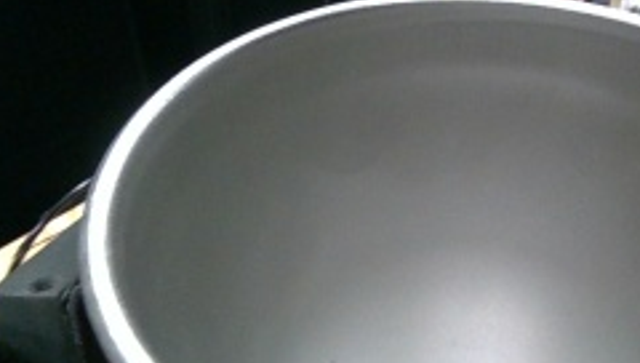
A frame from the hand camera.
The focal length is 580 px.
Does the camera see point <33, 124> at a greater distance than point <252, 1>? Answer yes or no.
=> No.
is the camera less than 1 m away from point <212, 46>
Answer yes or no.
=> No.
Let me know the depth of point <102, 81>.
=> 1.40 m.
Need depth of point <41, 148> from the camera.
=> 1.30 m.
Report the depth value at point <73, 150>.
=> 1.37 m.
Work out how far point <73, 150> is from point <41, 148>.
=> 0.08 m.
